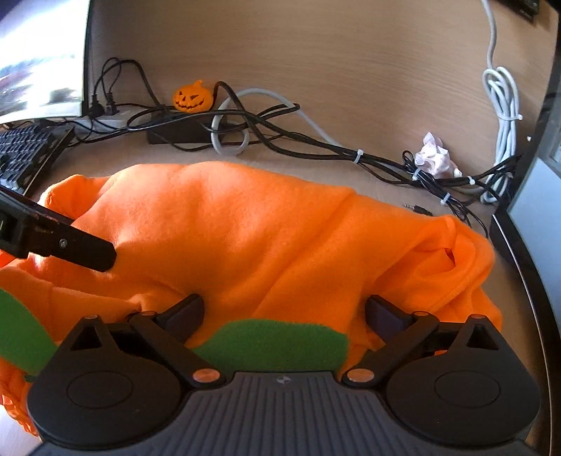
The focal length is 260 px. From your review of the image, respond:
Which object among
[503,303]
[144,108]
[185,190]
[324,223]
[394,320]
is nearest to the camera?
[394,320]

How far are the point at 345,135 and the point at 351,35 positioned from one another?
0.136 m

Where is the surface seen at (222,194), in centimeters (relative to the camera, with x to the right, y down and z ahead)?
(-3.4, -2.3, 13.9)

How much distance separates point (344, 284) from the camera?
0.383 ft

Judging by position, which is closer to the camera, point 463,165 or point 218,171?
point 218,171

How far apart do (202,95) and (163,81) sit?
4.21 inches

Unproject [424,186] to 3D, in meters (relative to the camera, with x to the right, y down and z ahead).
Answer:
(0.167, -0.061, 0.283)

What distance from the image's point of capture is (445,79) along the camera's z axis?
0.762ft

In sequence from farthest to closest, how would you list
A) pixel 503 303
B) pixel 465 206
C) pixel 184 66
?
pixel 184 66
pixel 465 206
pixel 503 303

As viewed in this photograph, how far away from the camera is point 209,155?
0.979ft

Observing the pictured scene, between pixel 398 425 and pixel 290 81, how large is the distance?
0.352 m

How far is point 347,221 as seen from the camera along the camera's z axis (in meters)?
0.120

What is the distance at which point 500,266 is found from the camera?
0.214 m

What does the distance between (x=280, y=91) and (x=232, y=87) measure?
0.070 m

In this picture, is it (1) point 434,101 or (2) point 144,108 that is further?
(2) point 144,108

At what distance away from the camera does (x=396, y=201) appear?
27.0cm

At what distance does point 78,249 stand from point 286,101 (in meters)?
0.266

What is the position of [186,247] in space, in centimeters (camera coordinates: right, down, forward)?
(-5.0, 0.5, 12.7)

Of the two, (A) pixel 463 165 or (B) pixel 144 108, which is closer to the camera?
(A) pixel 463 165

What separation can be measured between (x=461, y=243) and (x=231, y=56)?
0.345m

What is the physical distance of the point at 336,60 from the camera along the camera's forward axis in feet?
0.866

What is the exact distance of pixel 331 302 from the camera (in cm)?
11.7

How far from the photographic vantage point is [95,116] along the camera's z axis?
0.334 m
